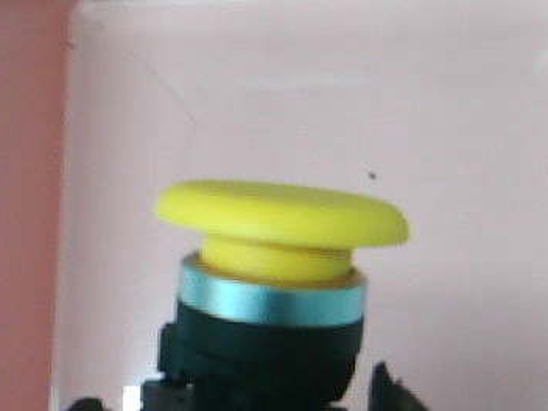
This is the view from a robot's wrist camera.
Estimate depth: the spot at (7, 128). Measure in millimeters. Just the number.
271

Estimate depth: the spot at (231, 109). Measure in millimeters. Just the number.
320

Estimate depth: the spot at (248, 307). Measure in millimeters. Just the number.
94

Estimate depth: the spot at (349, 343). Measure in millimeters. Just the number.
99

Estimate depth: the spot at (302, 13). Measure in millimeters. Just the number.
325

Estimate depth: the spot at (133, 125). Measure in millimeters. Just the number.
322

